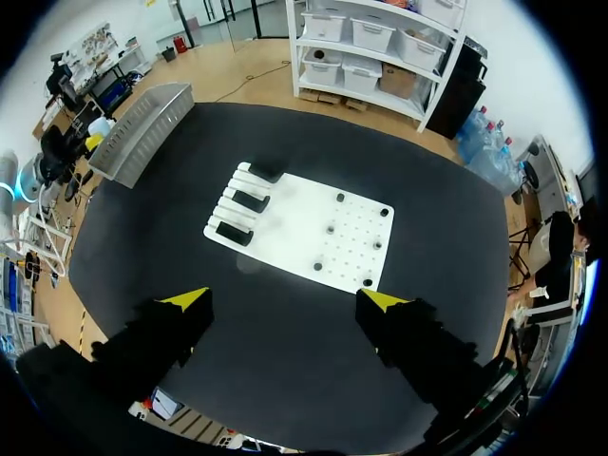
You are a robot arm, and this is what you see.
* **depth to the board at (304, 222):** 31.9 centimetres.
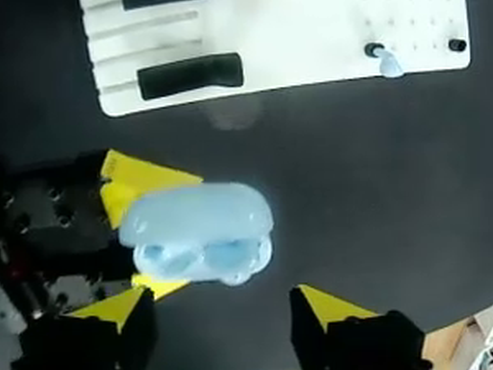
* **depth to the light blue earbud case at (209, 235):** 10.1 centimetres.
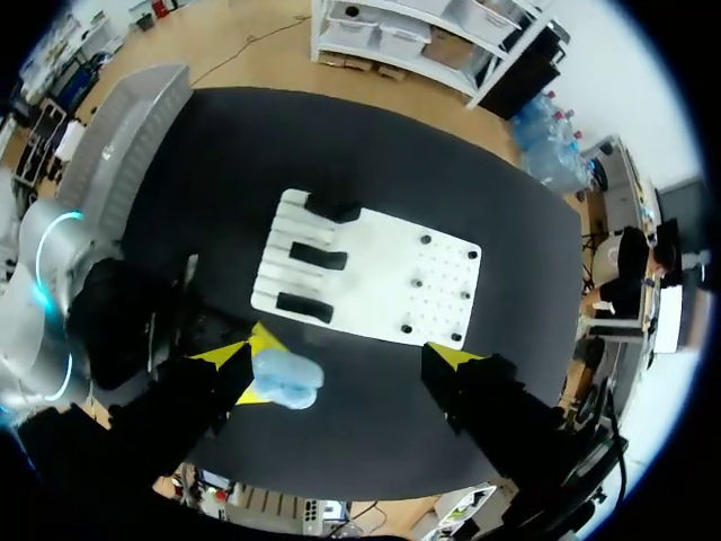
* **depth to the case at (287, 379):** 13.9 centimetres.
